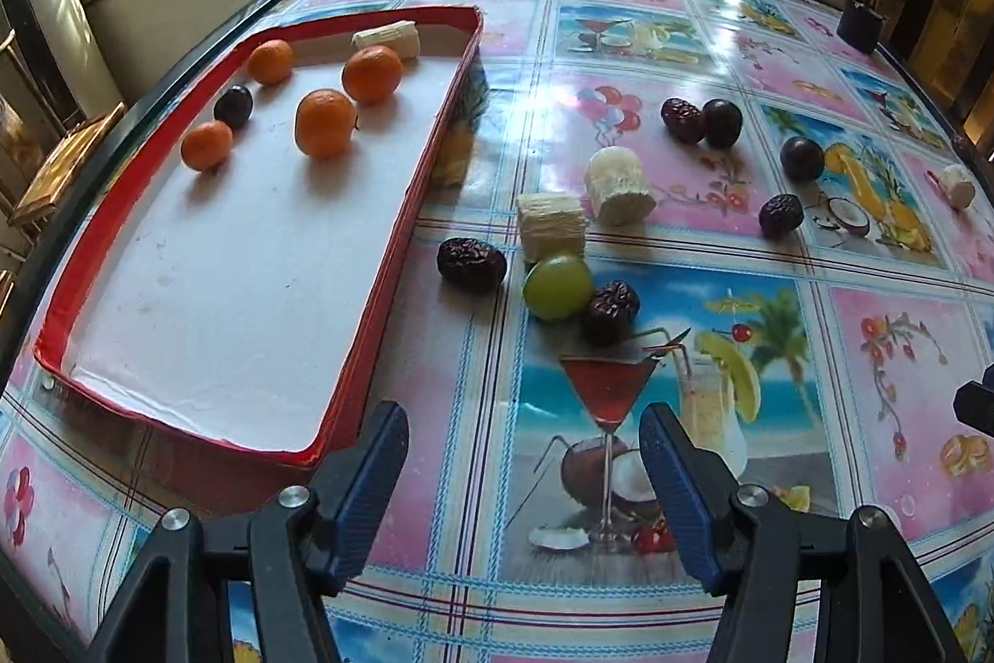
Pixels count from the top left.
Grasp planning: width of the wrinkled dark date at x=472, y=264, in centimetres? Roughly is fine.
~3 centimetres.

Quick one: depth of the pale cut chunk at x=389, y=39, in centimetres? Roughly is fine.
~24 centimetres.

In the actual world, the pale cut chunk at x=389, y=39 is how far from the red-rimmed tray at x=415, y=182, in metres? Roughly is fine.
~0.15 metres.

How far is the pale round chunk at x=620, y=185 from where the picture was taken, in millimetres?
~172 millimetres.

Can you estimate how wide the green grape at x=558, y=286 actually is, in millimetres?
~26 millimetres.

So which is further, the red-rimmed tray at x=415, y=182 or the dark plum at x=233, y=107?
The dark plum.

